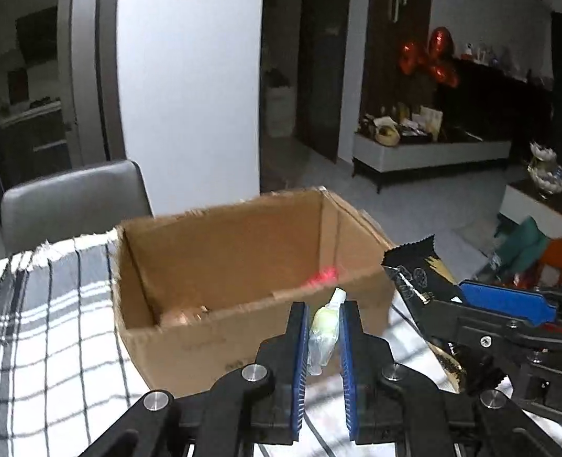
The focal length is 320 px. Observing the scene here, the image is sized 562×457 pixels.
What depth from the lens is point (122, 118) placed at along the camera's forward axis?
1141 millimetres

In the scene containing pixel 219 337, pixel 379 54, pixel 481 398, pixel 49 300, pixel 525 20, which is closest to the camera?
pixel 481 398

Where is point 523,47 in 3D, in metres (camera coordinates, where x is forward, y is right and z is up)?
(2.655, 2.895, 2.279)

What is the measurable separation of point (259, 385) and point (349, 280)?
0.557ft

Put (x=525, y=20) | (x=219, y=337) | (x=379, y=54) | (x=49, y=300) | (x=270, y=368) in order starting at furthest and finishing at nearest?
(x=525, y=20) > (x=379, y=54) > (x=49, y=300) > (x=219, y=337) > (x=270, y=368)

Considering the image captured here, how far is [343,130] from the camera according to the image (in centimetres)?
270.7

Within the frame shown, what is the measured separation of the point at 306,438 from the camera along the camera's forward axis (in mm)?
260

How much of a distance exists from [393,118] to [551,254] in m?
2.256

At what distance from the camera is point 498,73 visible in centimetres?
251.8

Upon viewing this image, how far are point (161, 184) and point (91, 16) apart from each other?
827mm

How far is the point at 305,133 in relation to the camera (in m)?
3.390

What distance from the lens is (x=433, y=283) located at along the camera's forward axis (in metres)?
0.152

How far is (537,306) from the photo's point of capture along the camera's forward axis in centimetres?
11.9

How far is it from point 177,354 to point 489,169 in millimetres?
3787

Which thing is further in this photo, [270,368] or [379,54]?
[379,54]

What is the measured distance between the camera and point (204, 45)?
112.1 centimetres

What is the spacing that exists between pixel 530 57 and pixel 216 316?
15.308 ft

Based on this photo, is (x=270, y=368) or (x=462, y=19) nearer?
(x=270, y=368)

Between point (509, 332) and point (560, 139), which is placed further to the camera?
point (560, 139)

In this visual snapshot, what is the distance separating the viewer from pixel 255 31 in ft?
3.822

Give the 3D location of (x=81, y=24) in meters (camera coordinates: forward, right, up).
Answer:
(0.966, -0.880, 0.846)

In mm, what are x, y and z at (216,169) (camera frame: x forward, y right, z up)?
(1422, -297, 264)

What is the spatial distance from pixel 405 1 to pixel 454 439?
9.122ft
